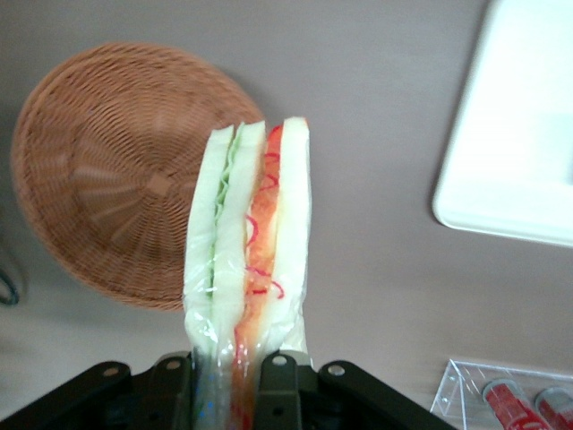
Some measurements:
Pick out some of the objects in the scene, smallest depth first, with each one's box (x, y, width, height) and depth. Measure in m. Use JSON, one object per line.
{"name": "brown wicker basket", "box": [12, 43, 250, 267], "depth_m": 0.399}
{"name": "white plastic tray", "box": [433, 0, 140, 246], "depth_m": 0.408}
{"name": "red can", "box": [483, 379, 69, 51], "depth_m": 0.483}

